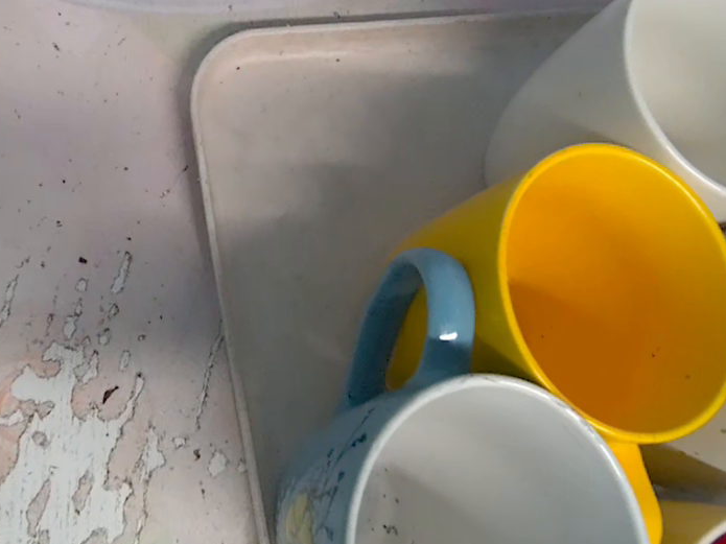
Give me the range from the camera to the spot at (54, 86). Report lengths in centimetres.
Roughly 26.4 centimetres.
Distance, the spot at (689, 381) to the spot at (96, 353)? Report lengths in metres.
Roughly 0.195 metres.
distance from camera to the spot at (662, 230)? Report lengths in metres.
Roughly 0.253 metres.
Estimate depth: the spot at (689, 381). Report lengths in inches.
Roughly 9.4 inches.
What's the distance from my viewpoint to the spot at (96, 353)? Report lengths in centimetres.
Roughly 25.4 centimetres.
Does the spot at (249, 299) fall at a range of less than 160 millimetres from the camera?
No.
